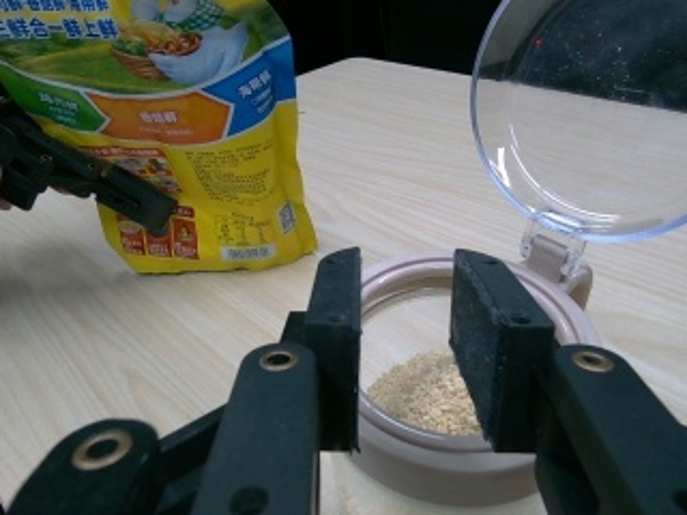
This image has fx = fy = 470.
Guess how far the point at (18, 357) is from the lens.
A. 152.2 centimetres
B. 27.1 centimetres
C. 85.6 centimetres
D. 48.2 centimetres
B.
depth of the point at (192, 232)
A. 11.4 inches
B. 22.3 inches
A.
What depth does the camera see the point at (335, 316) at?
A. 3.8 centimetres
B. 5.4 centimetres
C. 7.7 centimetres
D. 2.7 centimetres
C.
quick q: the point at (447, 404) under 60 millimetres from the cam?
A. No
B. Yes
A.
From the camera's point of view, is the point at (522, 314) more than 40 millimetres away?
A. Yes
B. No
A.
